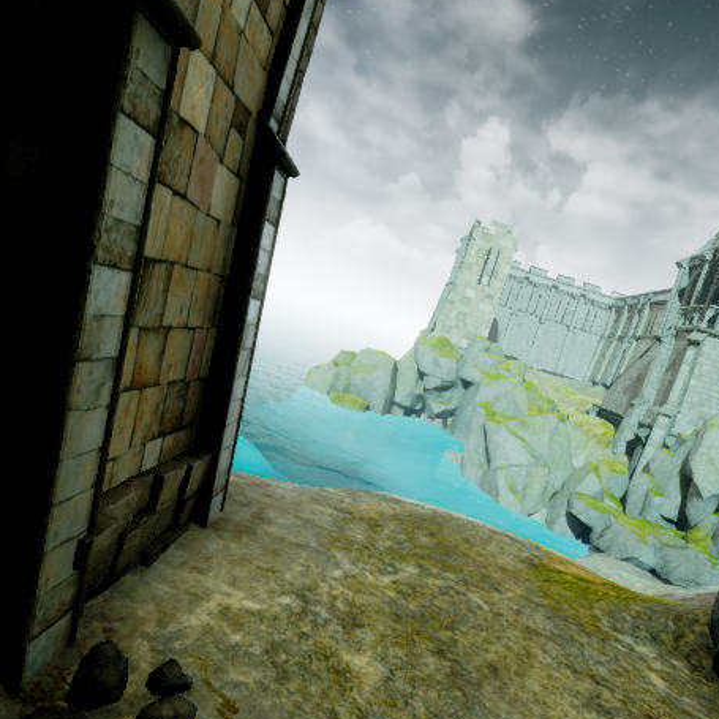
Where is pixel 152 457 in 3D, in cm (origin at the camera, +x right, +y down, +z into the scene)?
(-267, 128, 661)

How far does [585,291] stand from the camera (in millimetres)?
63159

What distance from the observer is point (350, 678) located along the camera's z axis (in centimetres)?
586

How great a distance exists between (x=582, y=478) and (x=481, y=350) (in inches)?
881

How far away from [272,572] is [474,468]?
91.0 ft

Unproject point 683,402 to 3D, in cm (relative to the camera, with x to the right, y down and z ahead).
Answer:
(1883, 253, 2881)

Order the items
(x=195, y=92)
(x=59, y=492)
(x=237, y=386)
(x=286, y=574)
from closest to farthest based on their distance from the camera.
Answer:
(x=59, y=492) → (x=195, y=92) → (x=286, y=574) → (x=237, y=386)

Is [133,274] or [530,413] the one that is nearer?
[133,274]

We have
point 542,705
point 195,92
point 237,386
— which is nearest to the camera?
point 195,92

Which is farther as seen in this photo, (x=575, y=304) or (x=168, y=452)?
(x=575, y=304)

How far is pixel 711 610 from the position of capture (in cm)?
870

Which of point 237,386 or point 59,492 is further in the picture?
point 237,386

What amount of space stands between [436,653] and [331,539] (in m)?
2.79

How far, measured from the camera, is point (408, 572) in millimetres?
8572

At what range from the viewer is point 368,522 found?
10992 millimetres

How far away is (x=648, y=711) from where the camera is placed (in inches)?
264

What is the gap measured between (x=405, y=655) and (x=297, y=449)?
129 feet

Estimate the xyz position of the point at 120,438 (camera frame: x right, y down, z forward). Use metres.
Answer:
(-2.68, 0.90, 5.76)

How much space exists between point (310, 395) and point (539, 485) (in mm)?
25433

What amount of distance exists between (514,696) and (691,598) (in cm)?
1422

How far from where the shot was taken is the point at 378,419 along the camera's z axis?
157 ft

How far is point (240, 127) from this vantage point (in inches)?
274

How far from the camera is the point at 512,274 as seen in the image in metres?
64.2
